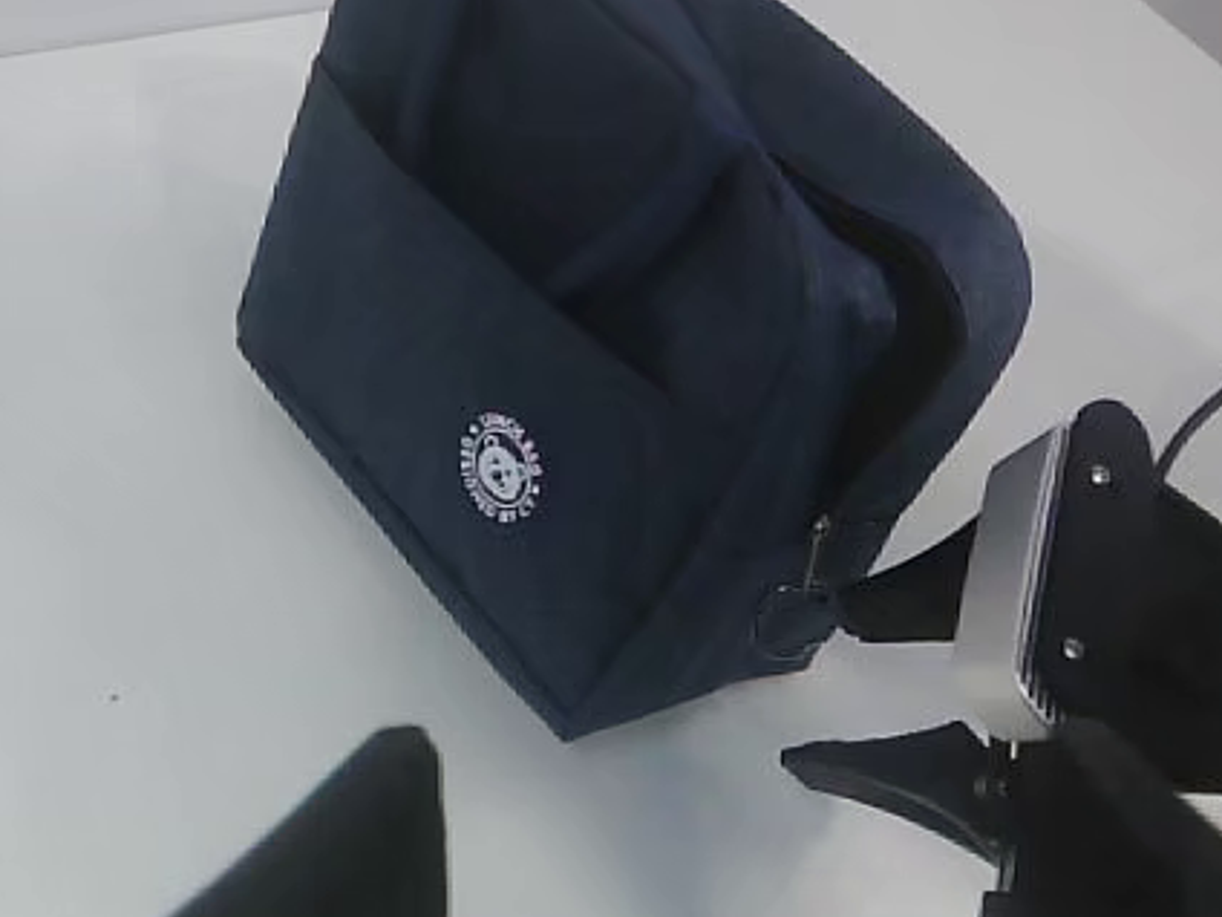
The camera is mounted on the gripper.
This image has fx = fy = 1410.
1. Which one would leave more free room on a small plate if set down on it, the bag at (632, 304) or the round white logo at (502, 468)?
The round white logo.
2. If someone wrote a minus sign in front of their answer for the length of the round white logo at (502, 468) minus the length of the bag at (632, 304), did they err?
No.
